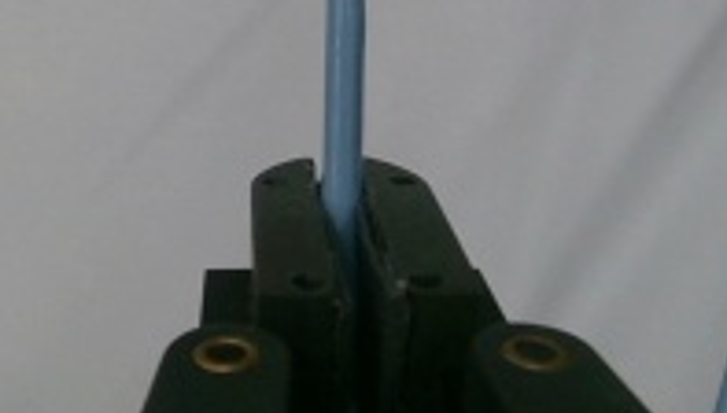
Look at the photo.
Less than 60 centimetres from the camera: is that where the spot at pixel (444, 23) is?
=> Yes
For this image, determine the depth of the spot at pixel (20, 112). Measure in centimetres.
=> 28.0 centimetres
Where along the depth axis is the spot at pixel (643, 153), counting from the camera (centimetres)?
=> 23.0 centimetres
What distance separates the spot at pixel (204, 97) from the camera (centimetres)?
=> 26.5 centimetres
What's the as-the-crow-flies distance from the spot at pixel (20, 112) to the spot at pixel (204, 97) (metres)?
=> 0.074 metres
